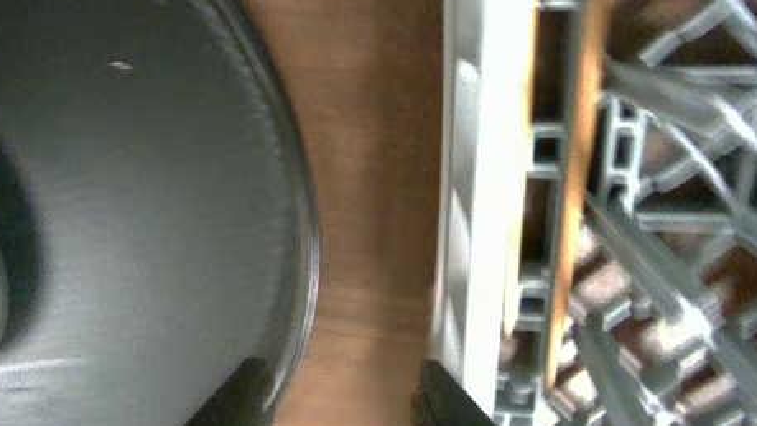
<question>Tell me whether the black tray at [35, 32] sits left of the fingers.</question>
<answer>yes</answer>
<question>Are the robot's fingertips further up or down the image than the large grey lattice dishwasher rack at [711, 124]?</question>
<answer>down</answer>
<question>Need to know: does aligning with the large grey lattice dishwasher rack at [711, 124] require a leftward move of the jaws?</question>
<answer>no</answer>
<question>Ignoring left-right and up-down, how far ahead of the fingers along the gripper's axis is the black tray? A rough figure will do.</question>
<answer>7 inches</answer>
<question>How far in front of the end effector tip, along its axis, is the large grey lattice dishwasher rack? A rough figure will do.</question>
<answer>2 inches</answer>
